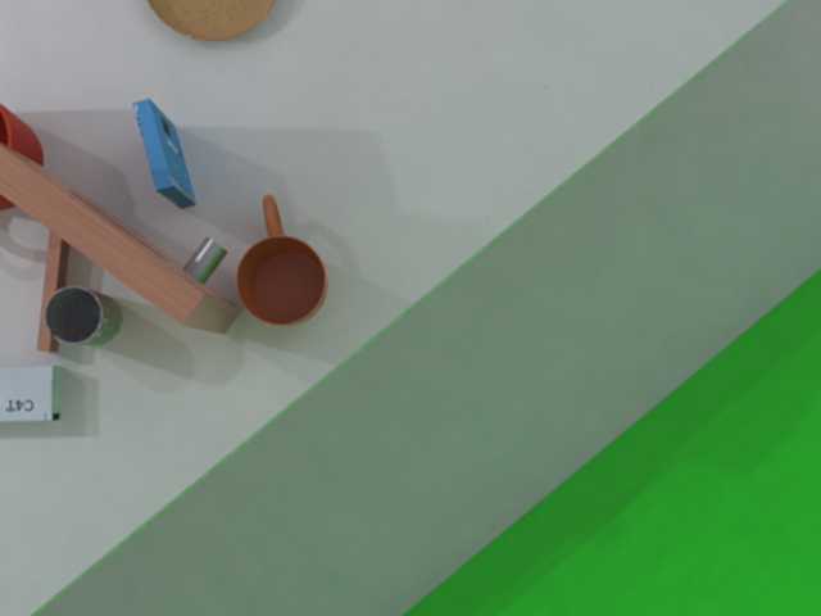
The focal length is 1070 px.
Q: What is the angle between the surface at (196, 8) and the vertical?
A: 90 degrees
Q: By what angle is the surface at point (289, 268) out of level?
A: 0 degrees
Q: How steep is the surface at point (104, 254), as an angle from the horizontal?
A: 0 degrees
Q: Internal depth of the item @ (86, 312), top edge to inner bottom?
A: 0.066 metres
